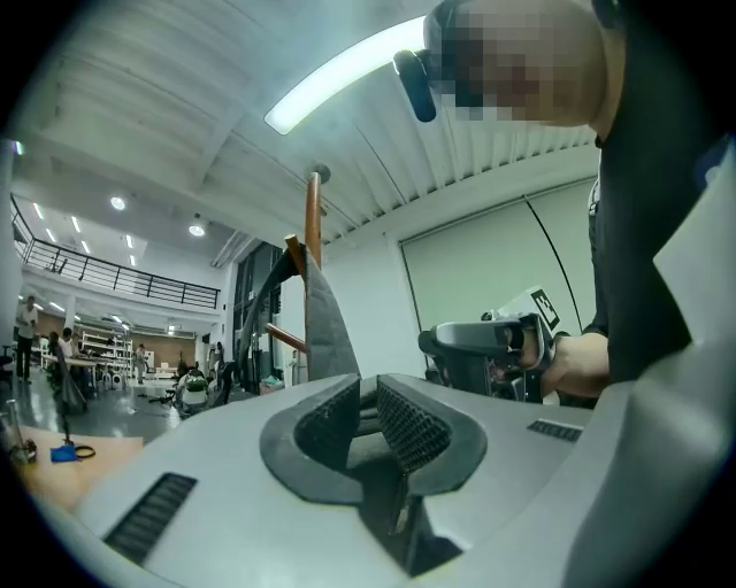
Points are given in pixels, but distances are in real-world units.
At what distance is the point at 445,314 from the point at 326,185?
6.342ft

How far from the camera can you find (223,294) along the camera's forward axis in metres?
4.80

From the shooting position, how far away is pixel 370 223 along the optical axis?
2.29 metres

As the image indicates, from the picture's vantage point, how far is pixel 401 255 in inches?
88.35

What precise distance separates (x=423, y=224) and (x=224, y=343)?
19.474 feet

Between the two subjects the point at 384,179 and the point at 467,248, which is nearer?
the point at 384,179

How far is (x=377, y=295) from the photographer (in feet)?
7.11

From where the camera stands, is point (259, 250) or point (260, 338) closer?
point (260, 338)

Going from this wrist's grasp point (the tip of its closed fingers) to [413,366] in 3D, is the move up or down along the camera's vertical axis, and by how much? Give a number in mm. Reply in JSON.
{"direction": "down", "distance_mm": 787}

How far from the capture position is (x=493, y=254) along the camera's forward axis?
5.682 ft

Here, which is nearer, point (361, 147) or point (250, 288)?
point (361, 147)

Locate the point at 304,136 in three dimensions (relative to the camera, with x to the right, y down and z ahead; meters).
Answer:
(-0.525, -1.268, 1.076)

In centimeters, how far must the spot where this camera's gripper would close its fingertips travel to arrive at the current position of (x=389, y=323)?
196.8

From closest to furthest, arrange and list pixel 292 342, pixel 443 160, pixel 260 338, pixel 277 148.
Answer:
pixel 292 342 → pixel 277 148 → pixel 443 160 → pixel 260 338

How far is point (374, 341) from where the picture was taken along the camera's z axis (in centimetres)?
208.2

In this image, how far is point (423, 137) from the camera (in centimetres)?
119.3

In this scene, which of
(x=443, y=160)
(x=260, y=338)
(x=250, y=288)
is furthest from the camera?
(x=250, y=288)

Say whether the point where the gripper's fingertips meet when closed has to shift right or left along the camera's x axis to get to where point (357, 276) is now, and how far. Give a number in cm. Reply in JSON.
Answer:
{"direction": "left", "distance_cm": 17.1}

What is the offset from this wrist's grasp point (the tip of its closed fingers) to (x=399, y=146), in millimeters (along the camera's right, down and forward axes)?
(270, -1377, 1180)

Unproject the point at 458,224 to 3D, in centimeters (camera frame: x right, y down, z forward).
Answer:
(113.2, -85.9, 198.2)

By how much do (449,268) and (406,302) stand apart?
66.8 cm

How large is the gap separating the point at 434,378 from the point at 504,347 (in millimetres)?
1181

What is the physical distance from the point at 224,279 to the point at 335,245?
5.10m

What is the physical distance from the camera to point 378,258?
2249 millimetres

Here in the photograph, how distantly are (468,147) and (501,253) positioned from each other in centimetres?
120.2

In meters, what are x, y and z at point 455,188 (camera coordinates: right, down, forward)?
(1.038, -1.235, 1.769)

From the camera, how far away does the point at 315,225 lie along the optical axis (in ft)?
1.09
